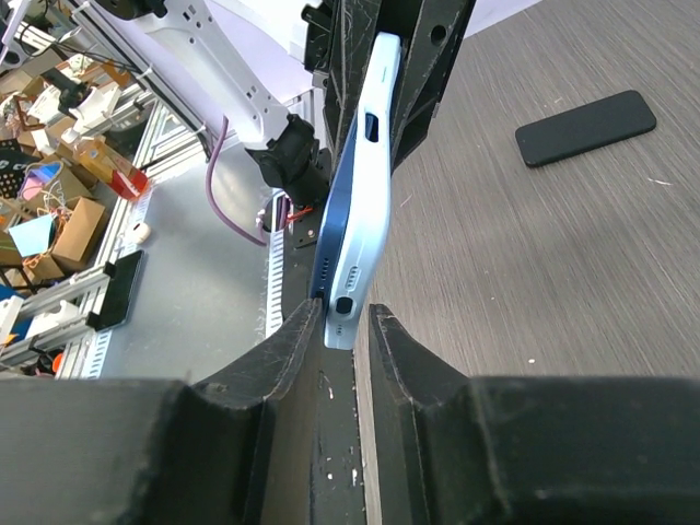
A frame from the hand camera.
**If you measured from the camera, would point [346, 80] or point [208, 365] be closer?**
point [346, 80]

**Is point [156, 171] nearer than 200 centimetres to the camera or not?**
yep

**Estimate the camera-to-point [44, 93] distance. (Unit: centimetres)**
307.4

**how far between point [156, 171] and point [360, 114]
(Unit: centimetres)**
98.7

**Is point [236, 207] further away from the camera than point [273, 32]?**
yep

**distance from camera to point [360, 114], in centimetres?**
15.5

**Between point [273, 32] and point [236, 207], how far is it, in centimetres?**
45.9

